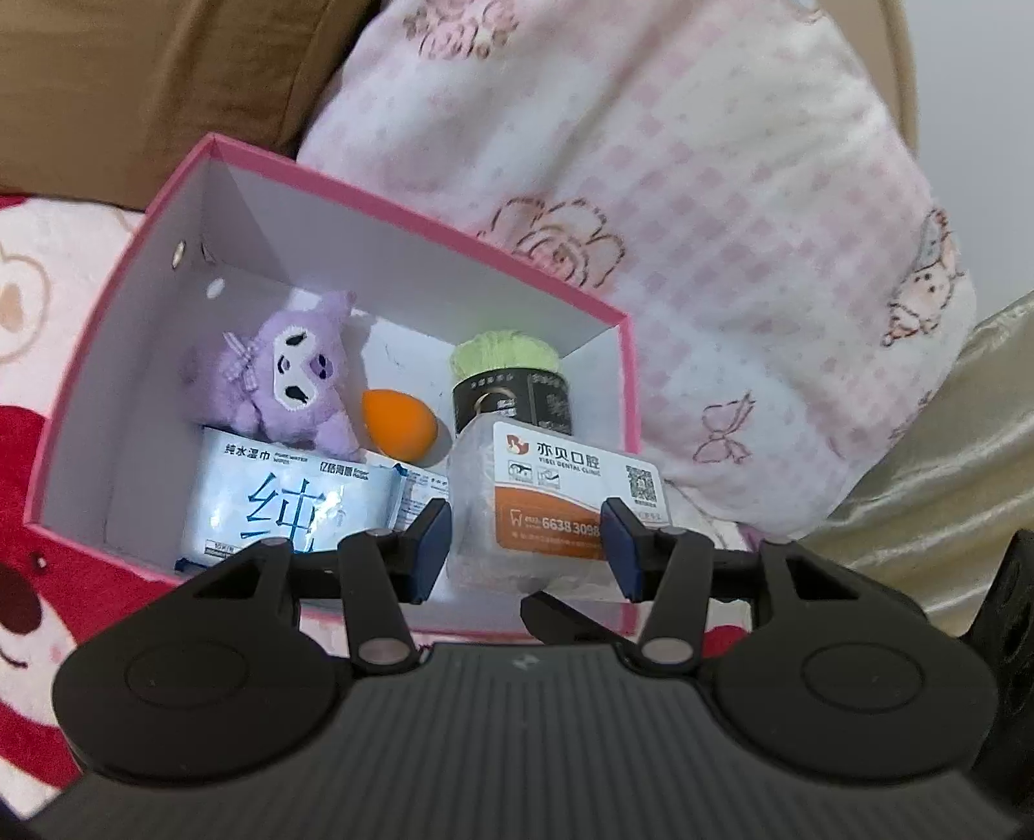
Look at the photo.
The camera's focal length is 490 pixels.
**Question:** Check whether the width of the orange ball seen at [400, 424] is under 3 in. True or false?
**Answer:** true

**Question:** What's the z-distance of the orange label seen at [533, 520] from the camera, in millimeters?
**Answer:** 147 mm

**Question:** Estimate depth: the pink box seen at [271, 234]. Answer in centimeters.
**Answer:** 24.8 cm

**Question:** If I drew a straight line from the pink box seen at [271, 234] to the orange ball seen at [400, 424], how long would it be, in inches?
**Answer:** 5.5 in

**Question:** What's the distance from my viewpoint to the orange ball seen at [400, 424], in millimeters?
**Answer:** 279 mm

